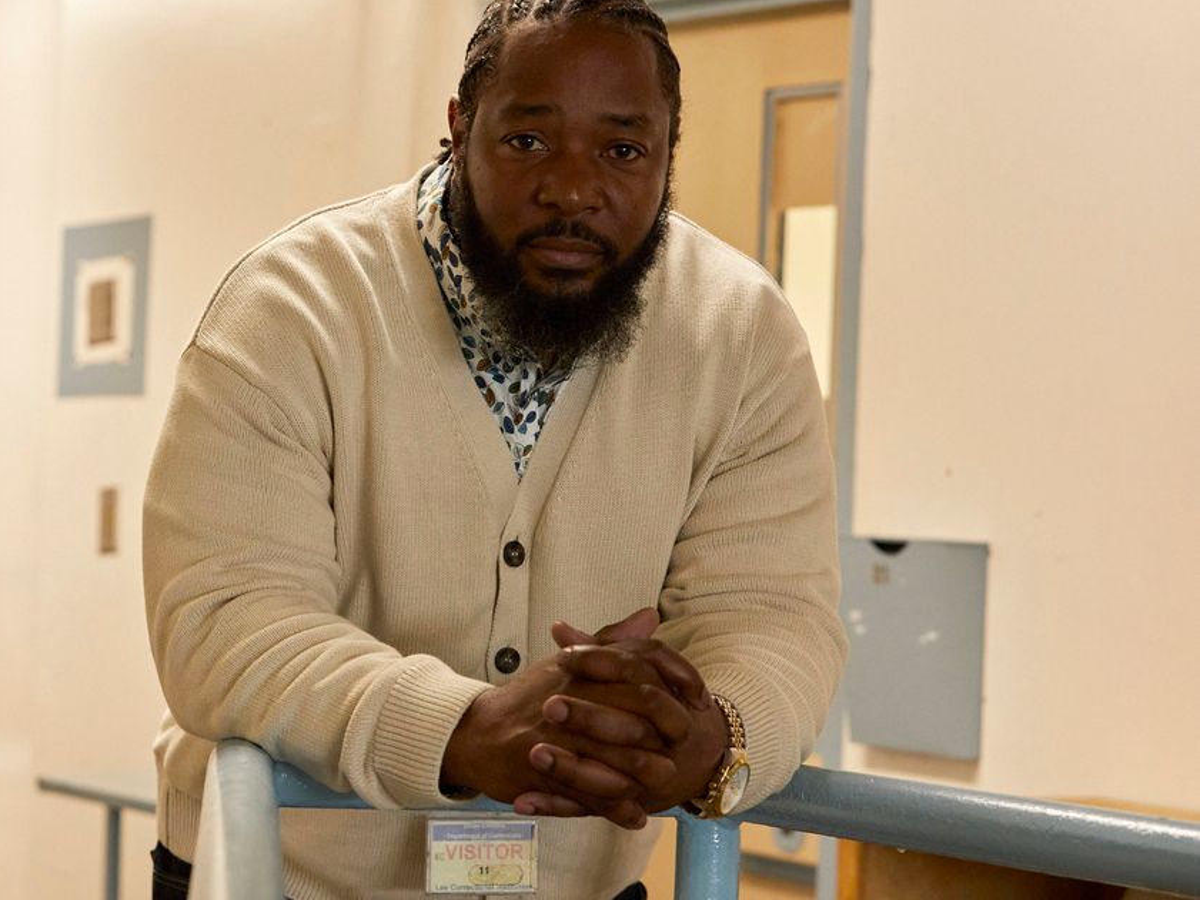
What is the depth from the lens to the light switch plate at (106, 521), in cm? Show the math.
Opposite edges: (108, 486), (107, 555)
Physical span parallel to the image plane ≈ 15.1 cm
Span in pixels = √((108 − 107)² + (555 − 486)²) = 69 px
Focal length ≈ 2000 px
Distance from the camera = focal length × physical span ÷ span in pixels = 2000 × 15.1 ÷ 69 = 437.7 cm
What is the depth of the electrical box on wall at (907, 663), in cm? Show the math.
Opposite edges: (916, 540), (909, 755)
Physical span parallel to the image plane ≈ 29.6 cm
Span in pixels = √((916 − 909)² + (755 − 540)²) = 215 px
Distance from the camera = focal length × physical span ÷ span in pixels = 2000 × 29.6 ÷ 215 = 275.3 cm
